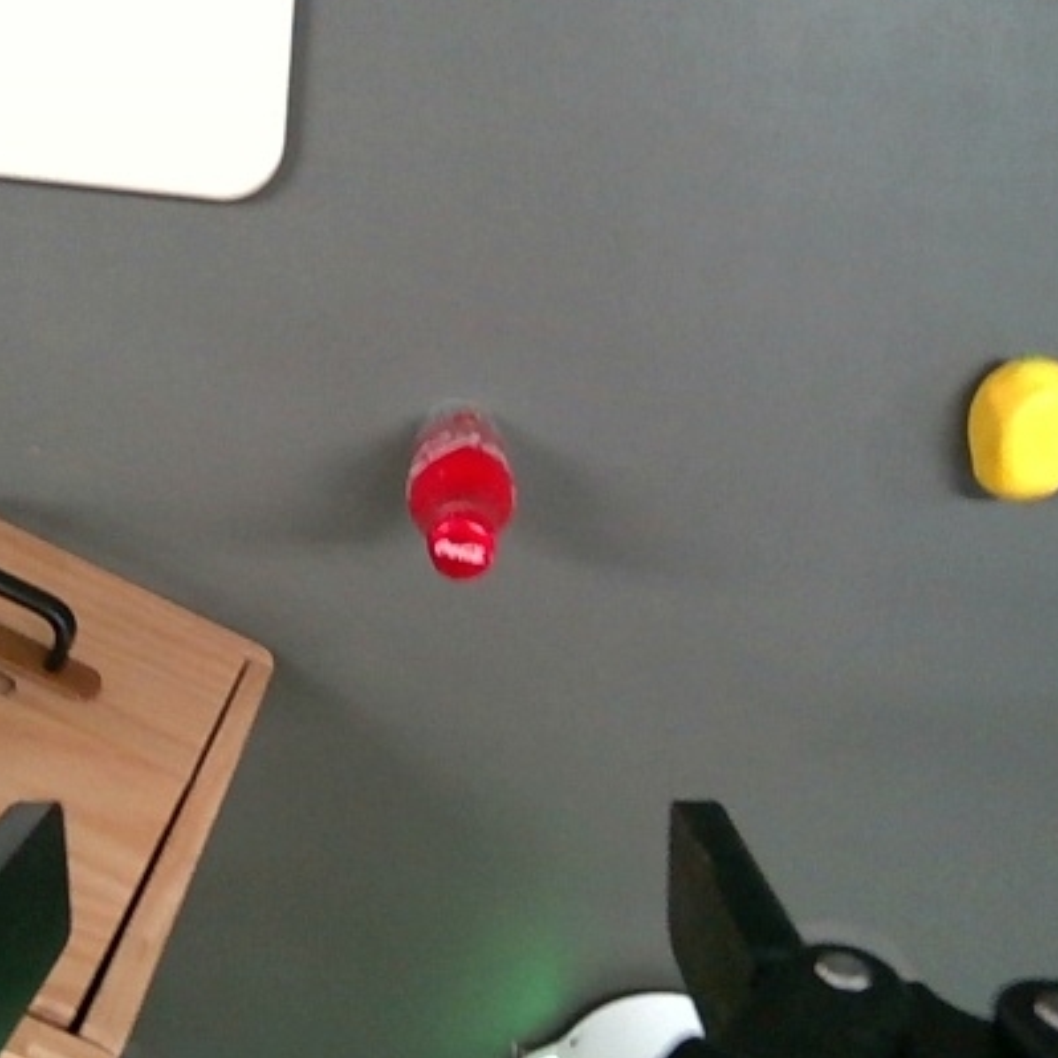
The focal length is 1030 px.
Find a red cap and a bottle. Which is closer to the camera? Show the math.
Red cap: pixel (457, 542), depth ≈ 41.2 cm
Bottle: pixel (457, 470), depth ≈ 47.4 cm
Compare the depths: 41.2 < 47.4
Answer: red cap
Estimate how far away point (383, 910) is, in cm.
68.0
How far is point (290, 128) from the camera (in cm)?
55.3
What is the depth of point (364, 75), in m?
0.546
